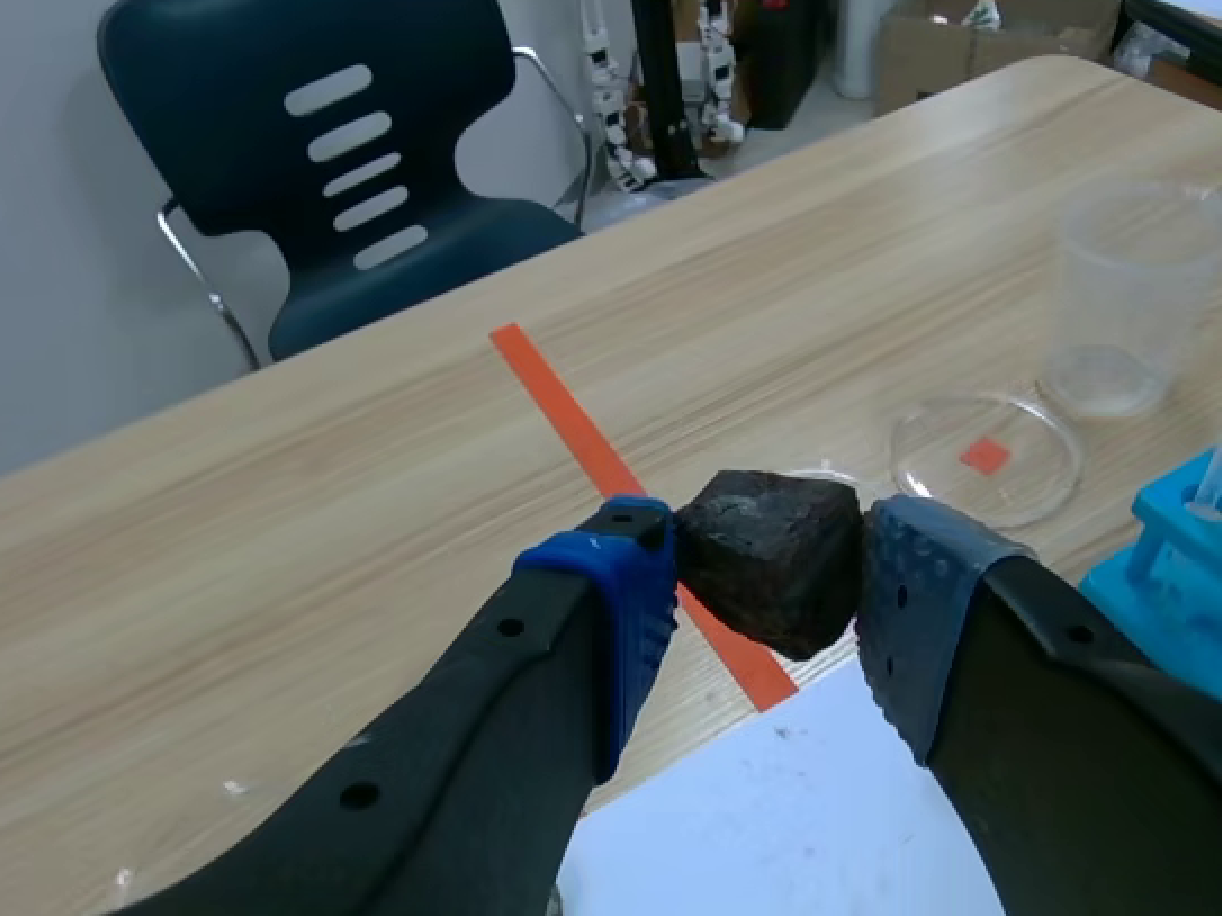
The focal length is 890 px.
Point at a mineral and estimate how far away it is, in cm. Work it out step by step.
Location: (757, 543)
Edge pixels: (676, 560), (860, 570)
Size in pixels = sqrt((860 - 676)^2 + (570 - 560)^2) = 184 px
Physical size ≈ 2.9 cm
Distance = focal length * physical size / size in pixels = 890 * 2.9 / 184 = 14.0 cm
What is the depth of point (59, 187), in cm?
93.8
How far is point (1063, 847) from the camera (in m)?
0.097
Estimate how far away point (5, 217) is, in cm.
92.0
